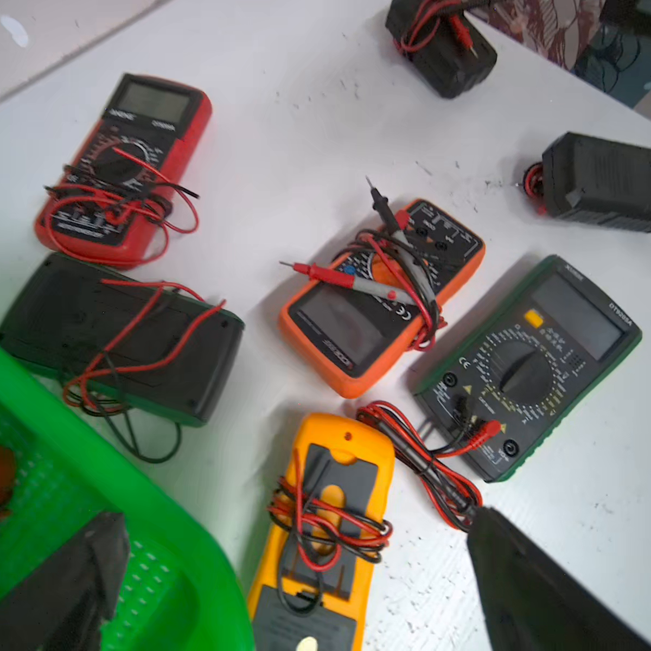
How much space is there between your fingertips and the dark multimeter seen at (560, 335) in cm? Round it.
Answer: 27 centimeters.
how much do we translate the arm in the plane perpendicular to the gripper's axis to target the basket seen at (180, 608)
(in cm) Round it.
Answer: 7 centimeters left, 17 centimeters down.
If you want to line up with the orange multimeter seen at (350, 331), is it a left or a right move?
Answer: Right.
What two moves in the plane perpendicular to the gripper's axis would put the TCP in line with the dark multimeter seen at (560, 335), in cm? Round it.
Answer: 20 centimeters right, 5 centimeters down.
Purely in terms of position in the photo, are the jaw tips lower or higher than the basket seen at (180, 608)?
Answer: Higher.
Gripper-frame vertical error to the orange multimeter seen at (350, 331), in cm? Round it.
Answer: 3 centimeters down.
